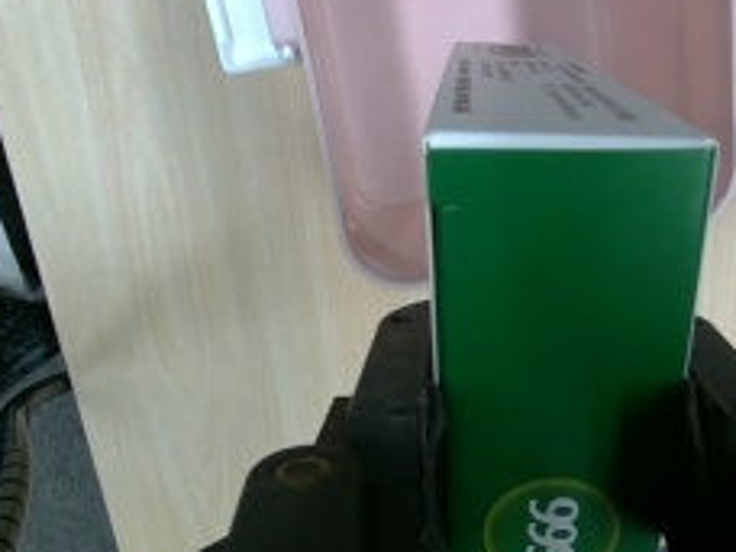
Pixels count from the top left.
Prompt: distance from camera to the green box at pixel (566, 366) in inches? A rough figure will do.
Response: 3

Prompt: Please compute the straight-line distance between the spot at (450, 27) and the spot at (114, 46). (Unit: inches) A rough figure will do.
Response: 6

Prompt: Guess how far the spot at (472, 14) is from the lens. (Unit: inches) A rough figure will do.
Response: 14

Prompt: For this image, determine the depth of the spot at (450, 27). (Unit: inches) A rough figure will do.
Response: 14

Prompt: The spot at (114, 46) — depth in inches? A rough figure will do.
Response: 14

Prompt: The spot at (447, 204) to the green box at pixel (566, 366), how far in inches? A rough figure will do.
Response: 1

